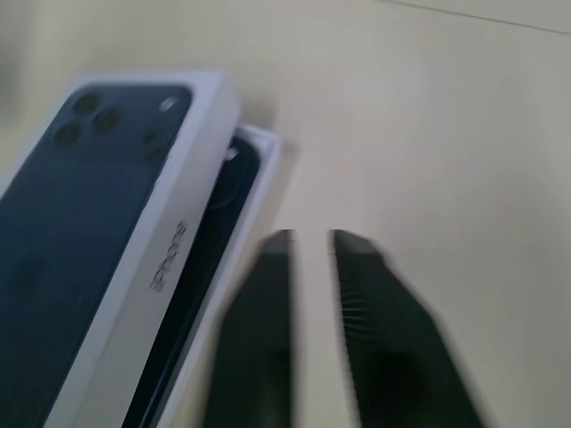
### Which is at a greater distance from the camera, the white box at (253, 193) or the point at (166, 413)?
The white box at (253, 193)

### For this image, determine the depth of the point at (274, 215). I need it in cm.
18.3 cm

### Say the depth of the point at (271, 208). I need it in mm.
185 mm

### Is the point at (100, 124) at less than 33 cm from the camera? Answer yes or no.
Yes

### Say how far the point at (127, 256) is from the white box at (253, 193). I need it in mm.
76 mm

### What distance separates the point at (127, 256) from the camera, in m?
0.119 m

